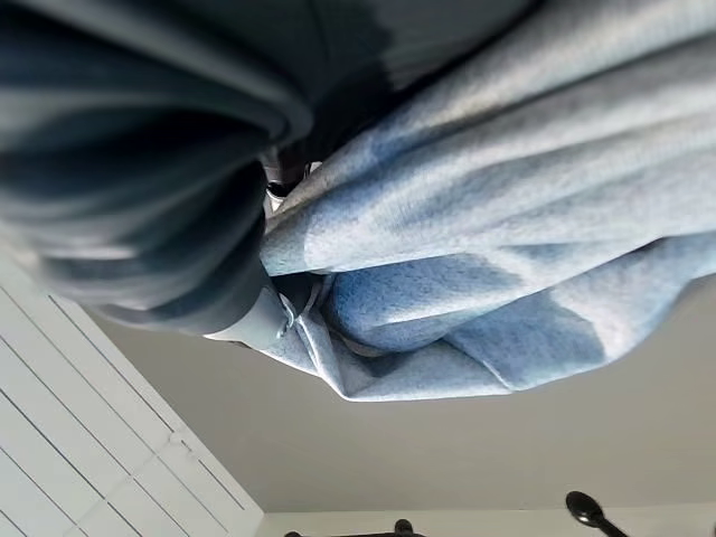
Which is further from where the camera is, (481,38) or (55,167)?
(481,38)

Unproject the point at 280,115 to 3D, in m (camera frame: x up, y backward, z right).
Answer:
(0.033, -0.068, -0.012)

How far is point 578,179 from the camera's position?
0.292 feet

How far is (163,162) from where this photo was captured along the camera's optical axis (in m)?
0.056

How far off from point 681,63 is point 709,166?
0.032 m

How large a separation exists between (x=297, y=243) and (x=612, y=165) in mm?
82

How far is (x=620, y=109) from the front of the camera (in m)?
0.079

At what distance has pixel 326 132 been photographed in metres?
0.095

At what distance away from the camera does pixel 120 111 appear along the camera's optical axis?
1.95 inches

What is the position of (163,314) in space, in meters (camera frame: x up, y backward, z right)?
(-0.007, -0.082, -0.041)

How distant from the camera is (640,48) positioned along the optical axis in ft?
0.238

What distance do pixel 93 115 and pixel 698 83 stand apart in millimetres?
118

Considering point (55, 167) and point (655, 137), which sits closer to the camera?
point (55, 167)

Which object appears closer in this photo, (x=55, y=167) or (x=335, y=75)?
(x=55, y=167)

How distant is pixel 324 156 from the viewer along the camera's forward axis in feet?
0.342

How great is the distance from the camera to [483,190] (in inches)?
3.47

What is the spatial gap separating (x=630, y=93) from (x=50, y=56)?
0.106 metres

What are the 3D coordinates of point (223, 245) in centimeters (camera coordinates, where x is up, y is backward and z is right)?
(0.8, -7.5, -2.5)

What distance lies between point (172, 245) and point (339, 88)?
0.050 m

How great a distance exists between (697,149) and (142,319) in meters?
0.139

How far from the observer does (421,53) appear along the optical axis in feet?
0.251
